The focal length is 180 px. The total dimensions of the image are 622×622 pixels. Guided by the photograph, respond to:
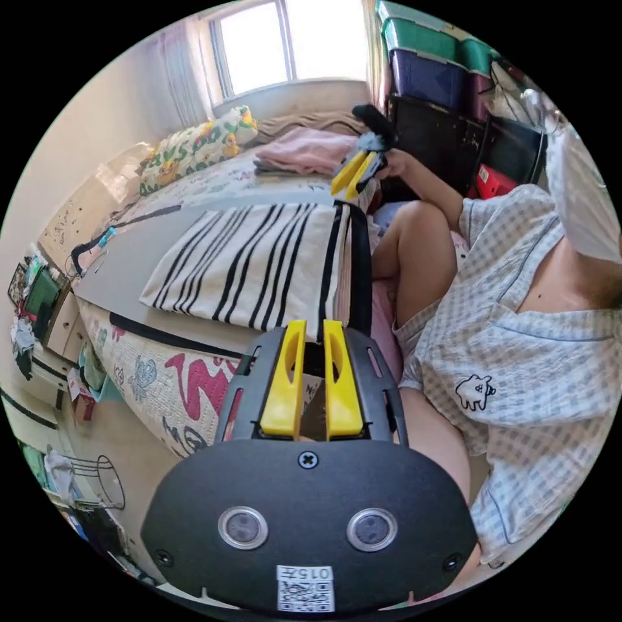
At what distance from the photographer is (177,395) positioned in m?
0.25

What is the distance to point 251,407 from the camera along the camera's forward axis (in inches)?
2.64

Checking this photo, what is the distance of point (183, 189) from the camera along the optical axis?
829mm

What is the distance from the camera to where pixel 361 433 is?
0.06 metres

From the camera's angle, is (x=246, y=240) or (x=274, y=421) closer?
(x=274, y=421)

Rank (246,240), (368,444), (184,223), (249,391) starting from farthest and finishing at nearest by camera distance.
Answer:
(184,223) → (246,240) → (249,391) → (368,444)

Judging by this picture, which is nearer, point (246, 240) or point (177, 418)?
point (177, 418)

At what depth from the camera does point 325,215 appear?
42.2 cm

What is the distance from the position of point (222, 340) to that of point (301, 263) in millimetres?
207

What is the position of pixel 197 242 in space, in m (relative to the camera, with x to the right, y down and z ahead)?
(-0.323, -0.205, 0.419)

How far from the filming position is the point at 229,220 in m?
0.46

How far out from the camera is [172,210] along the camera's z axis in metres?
0.65

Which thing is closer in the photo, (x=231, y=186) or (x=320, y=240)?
(x=320, y=240)

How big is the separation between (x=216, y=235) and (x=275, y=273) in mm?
258

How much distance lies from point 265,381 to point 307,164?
0.86m

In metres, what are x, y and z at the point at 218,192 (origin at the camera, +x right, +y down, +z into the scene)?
(-0.436, -0.569, 0.651)

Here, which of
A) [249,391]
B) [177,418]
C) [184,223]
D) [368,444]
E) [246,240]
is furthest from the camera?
[184,223]

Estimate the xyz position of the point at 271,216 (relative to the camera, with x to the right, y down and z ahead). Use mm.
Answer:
(-114, -275, 446)

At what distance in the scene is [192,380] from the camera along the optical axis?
0.877 ft

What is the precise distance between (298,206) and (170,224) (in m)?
0.58

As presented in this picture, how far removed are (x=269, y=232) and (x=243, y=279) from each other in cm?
15.2

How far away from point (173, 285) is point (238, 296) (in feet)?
0.62

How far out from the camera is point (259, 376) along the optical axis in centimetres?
8.1
